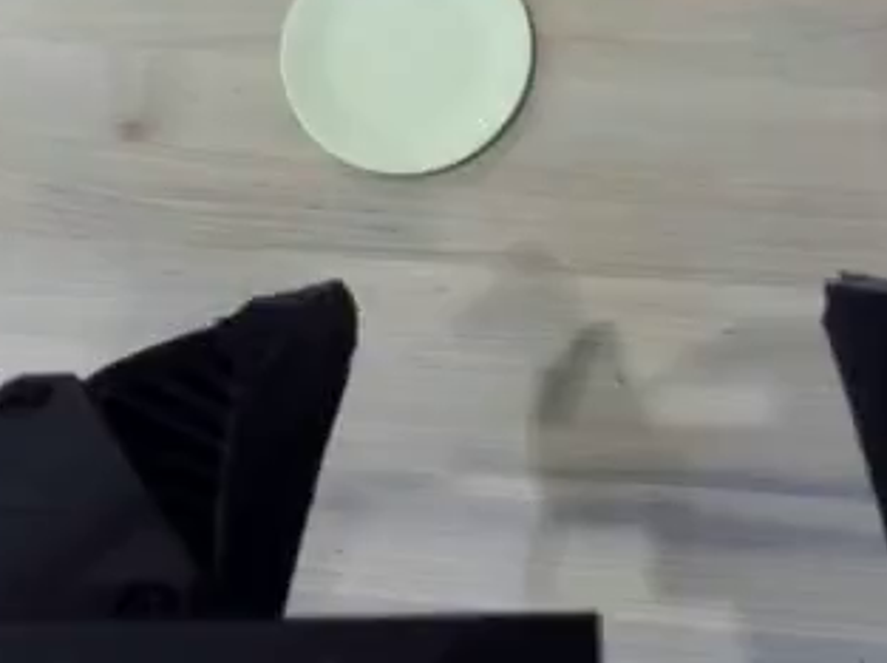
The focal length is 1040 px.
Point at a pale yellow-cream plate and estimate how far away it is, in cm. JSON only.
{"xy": [409, 26], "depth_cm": 47.6}
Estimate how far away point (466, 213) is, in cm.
46.6
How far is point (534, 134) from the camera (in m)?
0.469
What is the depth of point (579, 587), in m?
0.440
